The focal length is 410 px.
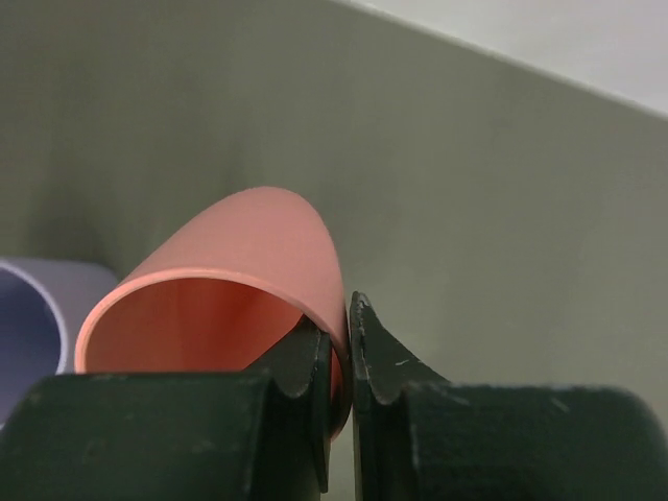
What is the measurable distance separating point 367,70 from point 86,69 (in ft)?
0.725

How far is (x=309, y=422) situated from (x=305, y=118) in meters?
0.303

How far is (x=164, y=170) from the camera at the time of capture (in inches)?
12.65

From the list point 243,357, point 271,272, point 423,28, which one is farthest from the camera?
point 423,28

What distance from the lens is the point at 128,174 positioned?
0.317 metres

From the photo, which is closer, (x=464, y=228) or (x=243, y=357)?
(x=243, y=357)

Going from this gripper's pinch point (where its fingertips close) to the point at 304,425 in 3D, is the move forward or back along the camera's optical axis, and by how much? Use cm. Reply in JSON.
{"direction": "back", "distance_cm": 8.8}

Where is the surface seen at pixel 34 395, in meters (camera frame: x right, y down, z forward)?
(-0.026, 0.012, 0.034)

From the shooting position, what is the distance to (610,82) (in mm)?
368

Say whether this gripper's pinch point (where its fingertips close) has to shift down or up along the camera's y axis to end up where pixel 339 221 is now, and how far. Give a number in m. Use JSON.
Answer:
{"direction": "up", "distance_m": 0.044}

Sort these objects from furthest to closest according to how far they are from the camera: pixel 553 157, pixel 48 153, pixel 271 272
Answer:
pixel 553 157 > pixel 48 153 > pixel 271 272

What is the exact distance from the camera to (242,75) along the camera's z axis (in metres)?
0.327

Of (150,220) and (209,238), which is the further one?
(150,220)

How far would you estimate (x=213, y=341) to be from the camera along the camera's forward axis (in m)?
0.164

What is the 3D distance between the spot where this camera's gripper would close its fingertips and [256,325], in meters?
0.051

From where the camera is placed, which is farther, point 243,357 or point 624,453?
point 243,357

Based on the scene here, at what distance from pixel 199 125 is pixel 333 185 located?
0.384 ft

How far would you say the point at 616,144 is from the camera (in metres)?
0.381

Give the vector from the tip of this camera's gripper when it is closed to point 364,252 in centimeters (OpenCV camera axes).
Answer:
(2.1, -1.8, 20.0)

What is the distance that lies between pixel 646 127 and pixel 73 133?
0.505 meters

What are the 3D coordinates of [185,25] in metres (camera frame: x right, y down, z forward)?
(-0.121, -0.178, 0.318)

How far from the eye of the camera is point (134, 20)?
0.312m

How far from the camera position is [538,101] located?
0.367 meters

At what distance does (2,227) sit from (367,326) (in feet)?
1.086

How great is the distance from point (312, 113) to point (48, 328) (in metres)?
0.261

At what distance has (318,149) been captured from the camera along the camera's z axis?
0.339m

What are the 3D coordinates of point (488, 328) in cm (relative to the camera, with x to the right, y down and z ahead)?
(13.6, 7.0, 37.1)
